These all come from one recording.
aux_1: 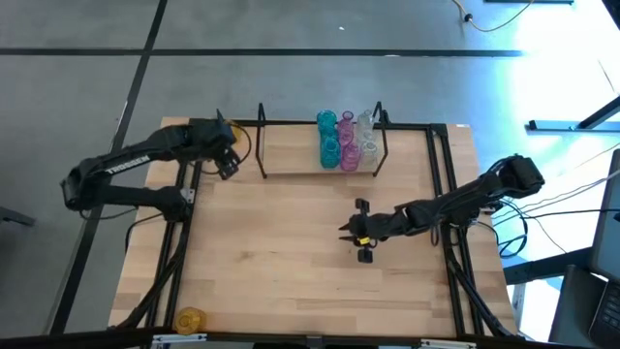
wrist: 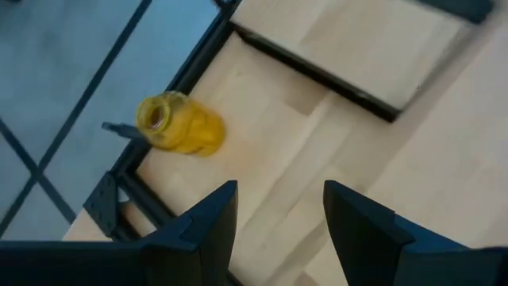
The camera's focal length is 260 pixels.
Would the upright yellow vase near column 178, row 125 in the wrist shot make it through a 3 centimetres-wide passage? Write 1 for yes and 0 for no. 0
